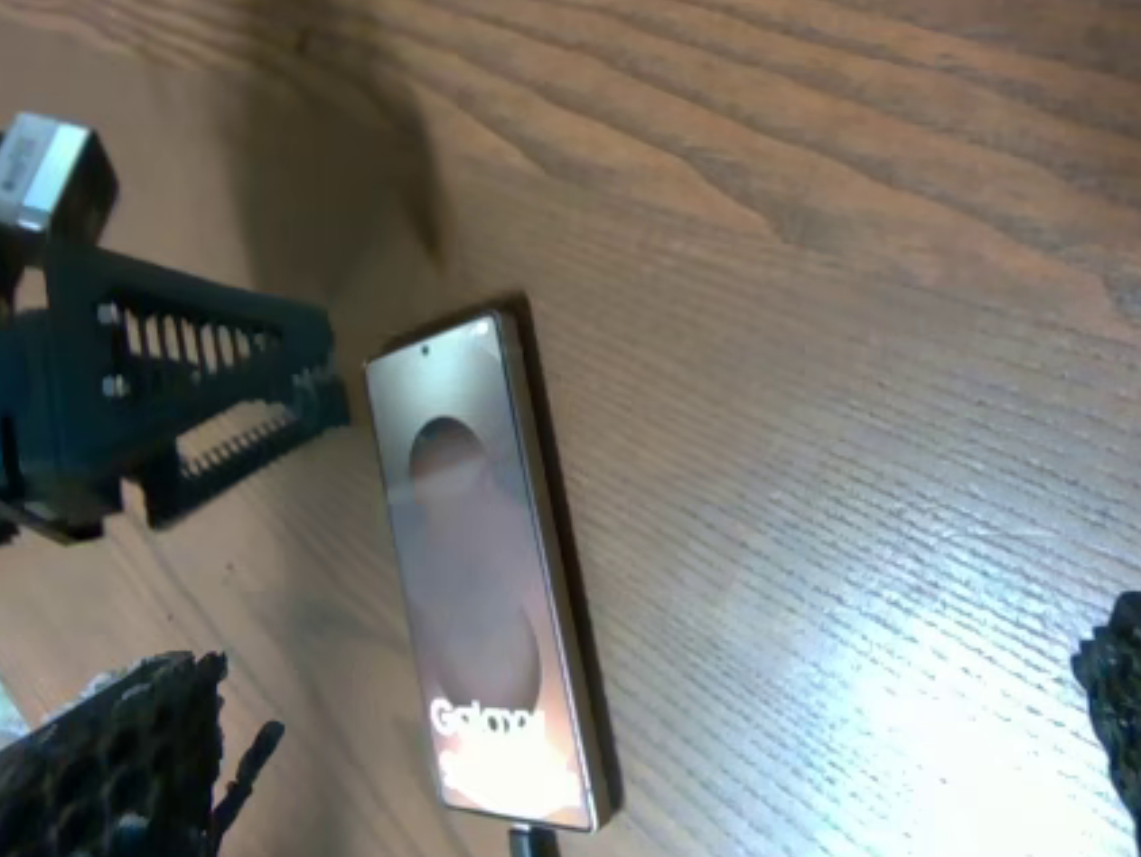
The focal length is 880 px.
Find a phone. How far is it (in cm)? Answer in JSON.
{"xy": [448, 383], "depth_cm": 28.7}
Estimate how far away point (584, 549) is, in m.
0.269
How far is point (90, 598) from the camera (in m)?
0.506
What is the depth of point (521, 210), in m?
0.278
